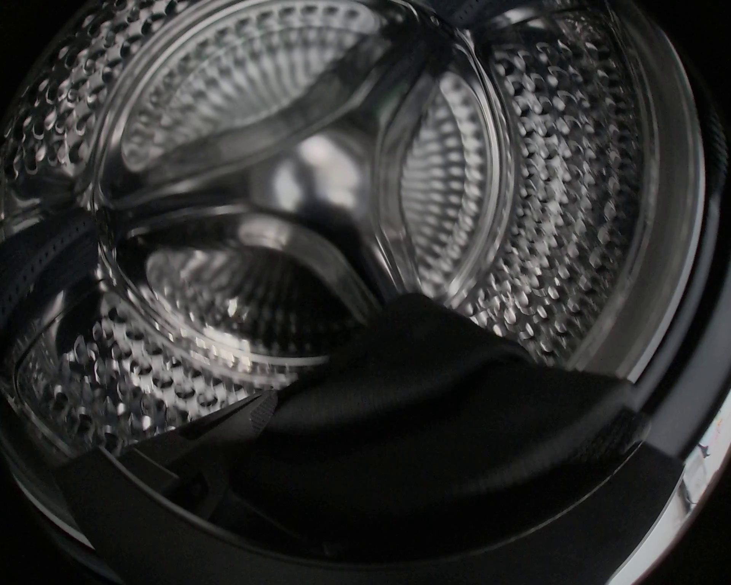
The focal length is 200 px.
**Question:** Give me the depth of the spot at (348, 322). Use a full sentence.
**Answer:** The spot at (348, 322) lies at roughly 0.231 m from the camera.

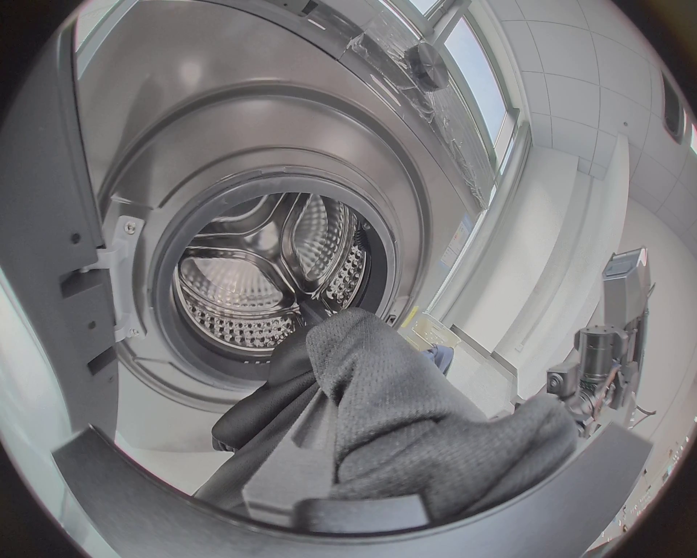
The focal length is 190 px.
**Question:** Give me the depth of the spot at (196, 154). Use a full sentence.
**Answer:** The spot at (196, 154) lies at roughly 0.103 m from the camera.

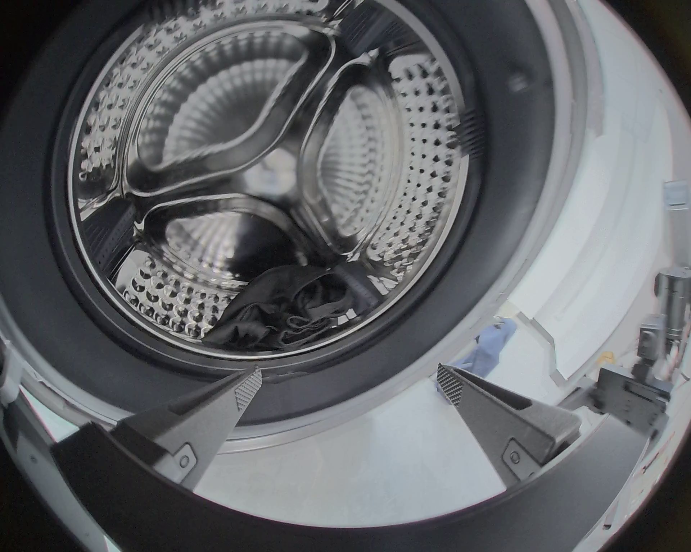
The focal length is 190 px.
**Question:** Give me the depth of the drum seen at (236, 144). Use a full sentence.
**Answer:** The drum seen at (236, 144) lies at roughly 0.208 m from the camera.

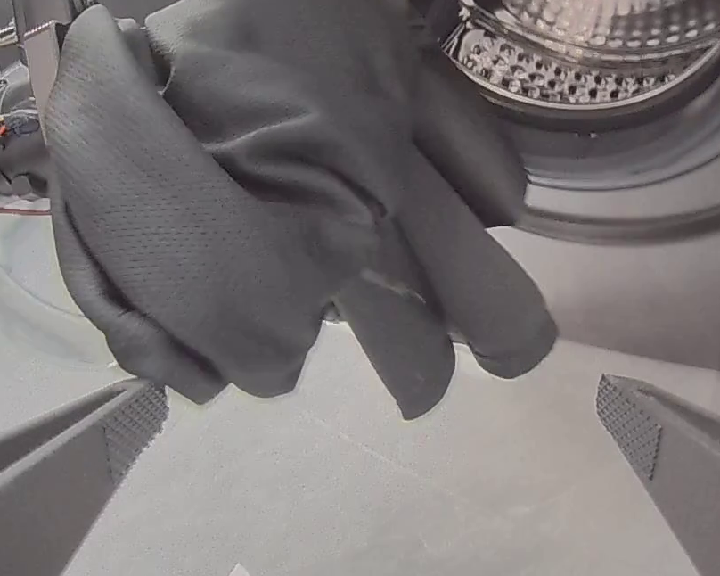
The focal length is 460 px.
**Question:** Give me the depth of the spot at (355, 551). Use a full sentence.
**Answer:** The spot at (355, 551) lies at roughly 0.575 m from the camera.

